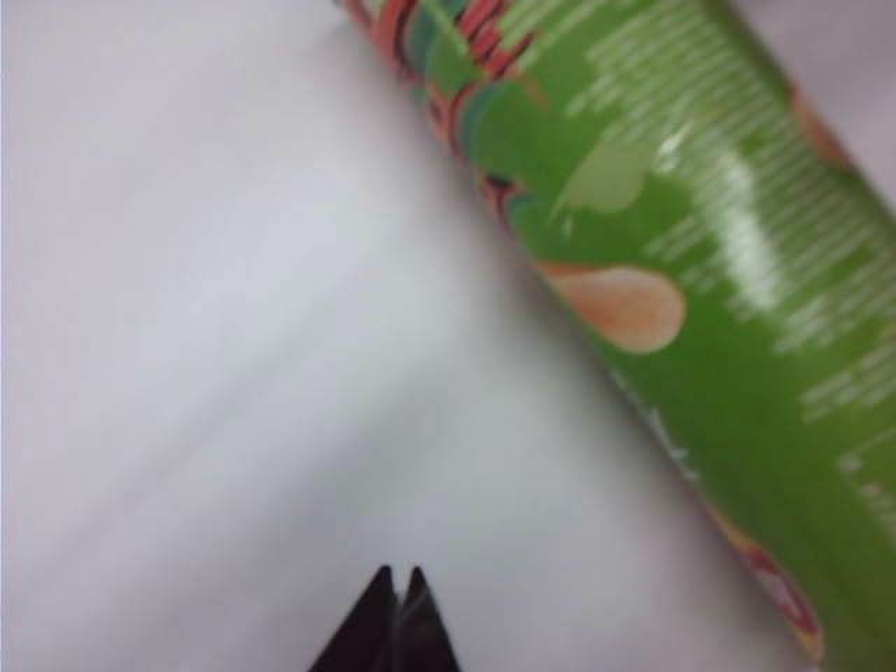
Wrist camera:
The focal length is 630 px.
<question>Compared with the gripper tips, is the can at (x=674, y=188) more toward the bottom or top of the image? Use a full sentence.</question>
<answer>The can at (x=674, y=188) is closer to the top edge than the gripper tips.</answer>
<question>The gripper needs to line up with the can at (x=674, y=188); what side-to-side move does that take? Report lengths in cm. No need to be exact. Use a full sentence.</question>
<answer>Measured left/right from the fingertips, the can sits 4 centimeters right.</answer>
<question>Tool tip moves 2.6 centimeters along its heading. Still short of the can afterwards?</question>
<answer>yes</answer>
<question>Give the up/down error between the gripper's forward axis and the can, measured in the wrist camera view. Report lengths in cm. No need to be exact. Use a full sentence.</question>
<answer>In the gripper frame, the vertical correction needed to align with the can is 5 centimeters up.</answer>
